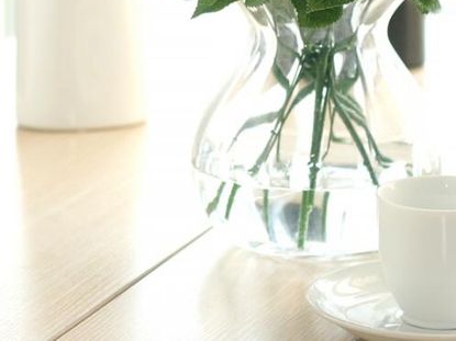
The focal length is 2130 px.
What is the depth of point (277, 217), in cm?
122.6
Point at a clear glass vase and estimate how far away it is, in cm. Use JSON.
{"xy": [309, 132], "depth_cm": 122.8}
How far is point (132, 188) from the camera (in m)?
1.39
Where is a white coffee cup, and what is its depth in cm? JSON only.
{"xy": [448, 247], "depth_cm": 108.8}
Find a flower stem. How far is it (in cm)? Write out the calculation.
Location: (315, 138)
Opposite edges: (302, 248), (326, 44)
Size in the image = sqrt((326 - 302)^2 + (248 - 44)^2) = 205 px
True size: about 11.9 cm
Depth = focal length * true size / size in the image = 2130 * 11.9 / 205 = 123.6 cm
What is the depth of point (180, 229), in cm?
130.3
